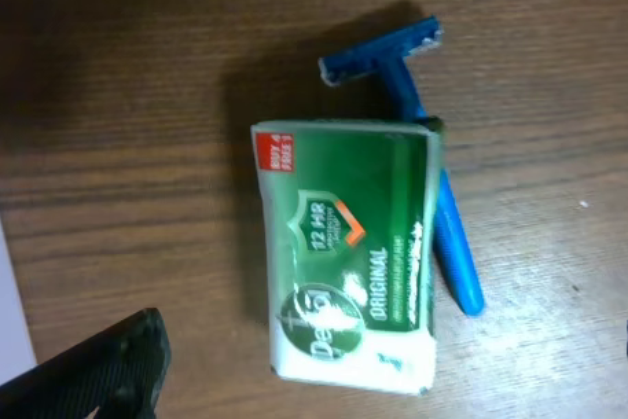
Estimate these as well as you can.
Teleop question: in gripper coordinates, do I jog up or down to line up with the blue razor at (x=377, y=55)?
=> It's up in the gripper's frame.
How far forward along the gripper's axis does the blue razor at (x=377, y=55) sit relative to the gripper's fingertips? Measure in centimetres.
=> I'd say 8.0 centimetres.
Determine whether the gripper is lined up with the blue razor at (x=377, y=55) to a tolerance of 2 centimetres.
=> no
